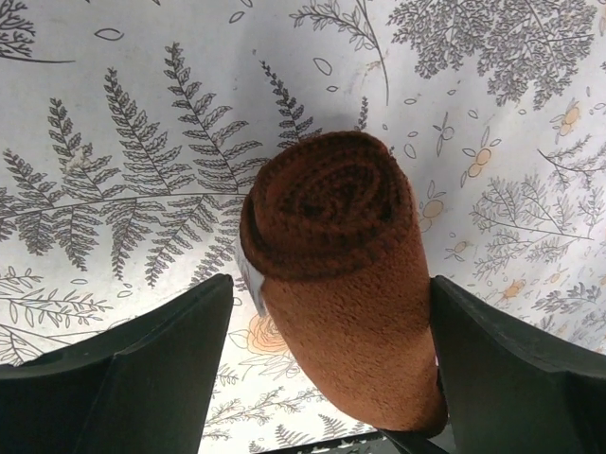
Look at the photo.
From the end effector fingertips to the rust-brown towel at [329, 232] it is 32 mm.
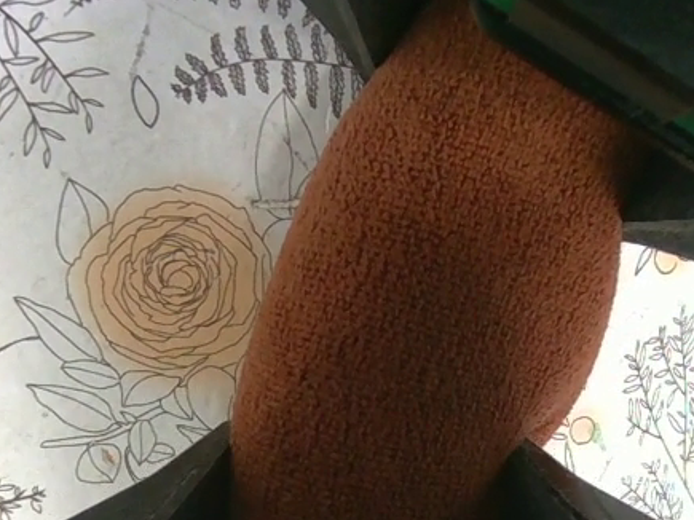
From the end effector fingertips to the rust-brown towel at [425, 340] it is 47 mm.
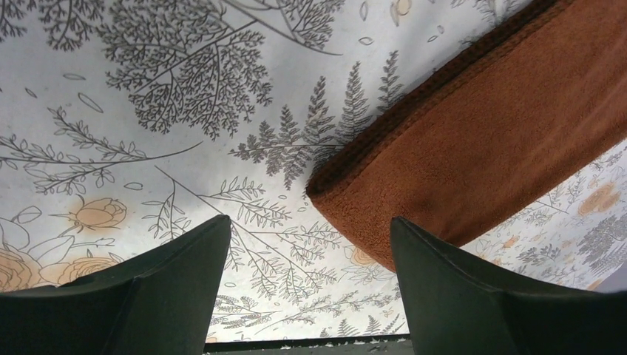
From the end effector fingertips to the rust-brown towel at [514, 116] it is 147 mm.
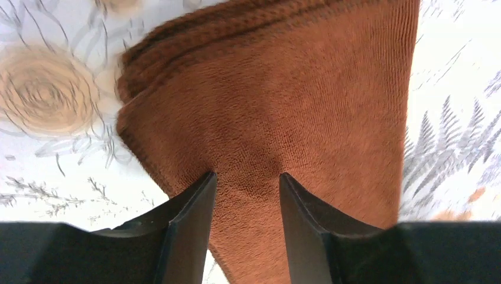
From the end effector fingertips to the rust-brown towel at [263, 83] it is 55 mm.
